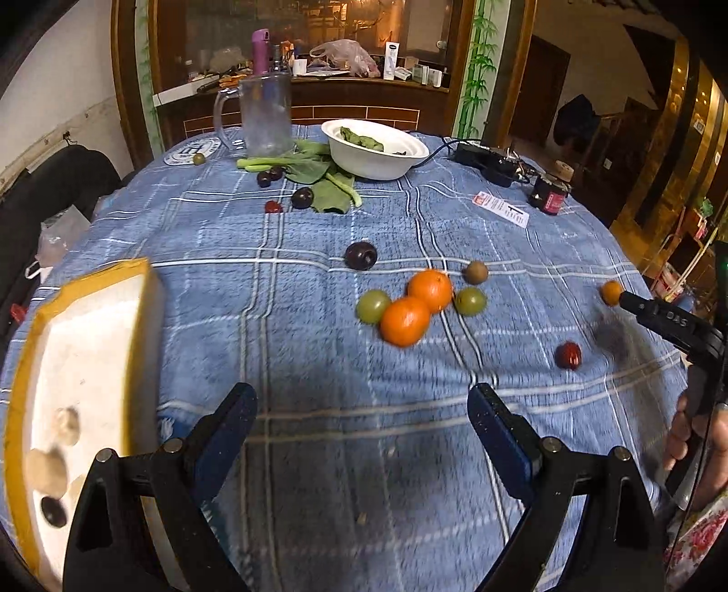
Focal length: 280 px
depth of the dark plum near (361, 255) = 23.2 centimetres.
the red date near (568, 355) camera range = 18.4 centimetres.
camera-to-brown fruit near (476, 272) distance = 23.8 centimetres.
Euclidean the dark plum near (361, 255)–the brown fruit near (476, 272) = 10.5 centimetres.
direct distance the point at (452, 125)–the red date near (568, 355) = 107.4 centimetres.
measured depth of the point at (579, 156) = 212.4 centimetres.
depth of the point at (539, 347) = 20.6 centimetres.
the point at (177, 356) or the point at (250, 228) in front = The point at (177, 356).
